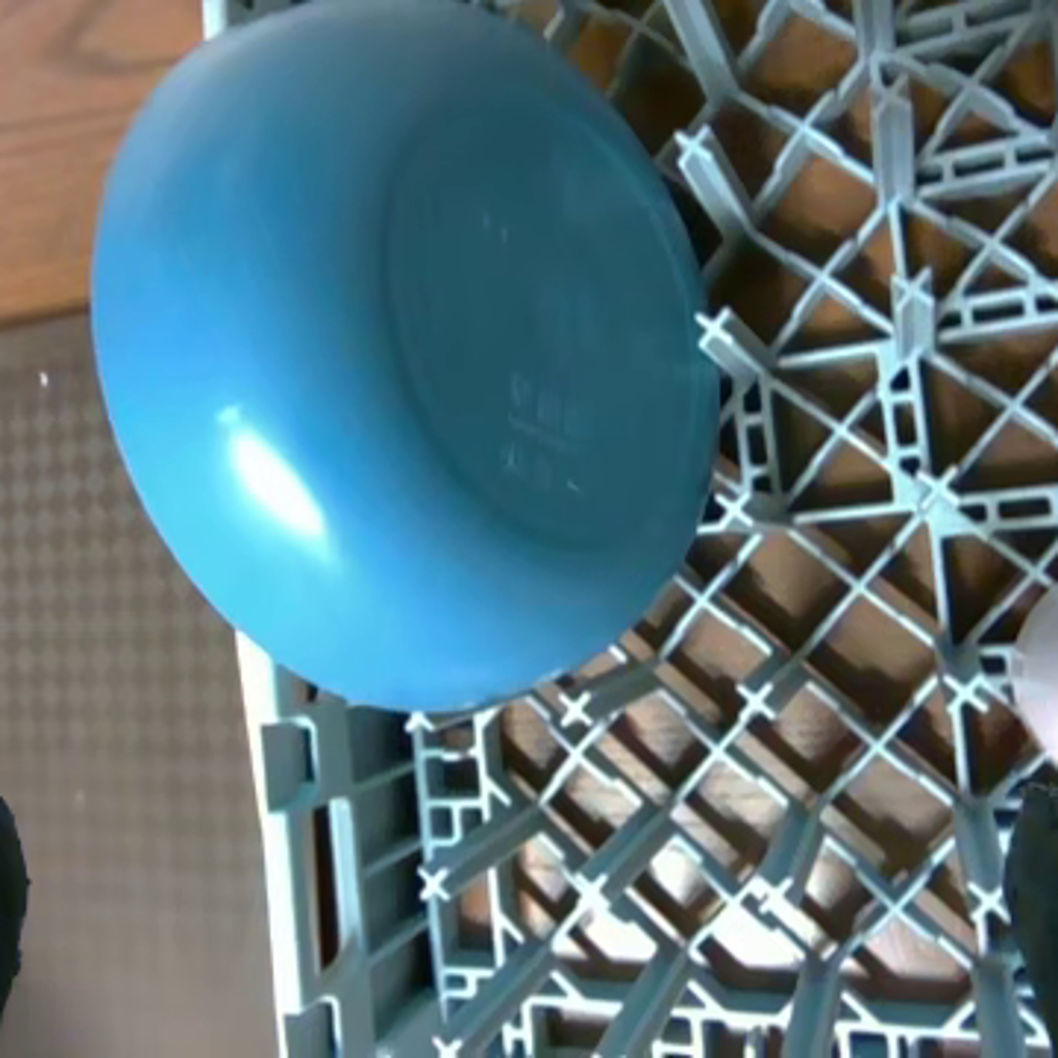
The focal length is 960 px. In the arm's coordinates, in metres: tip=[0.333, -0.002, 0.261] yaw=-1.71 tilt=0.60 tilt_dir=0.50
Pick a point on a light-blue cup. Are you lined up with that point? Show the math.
Light-blue cup: pixel (409, 377)
Spot straight below the gripper: (796, 665)
Offset right in the picture ≈ -0.063 m
Offset up in the picture ≈ 0.070 m
Picture right, in the arm's axes = (cos(yaw), sin(yaw)) = (cos(-1.71), sin(-1.71)) = (-0.139, -0.990)
Picture up, in the arm's axes = (-sin(yaw), cos(yaw)) = (0.990, -0.139)
Move = offset right × picture right + offset up × picture up = -0.063 × (-0.139, -0.990) + 0.070 × (0.990, -0.139) = (0.078, 0.053) m
Target = tip + move = (0.333, -0.002) + (0.078, 0.053) = (0.411, 0.051) m
Length of the move = √(0.078² + 0.053²) = 0.094 m
Lined up (within 0.02 m)? 0.094 ≥ 0.02, so no
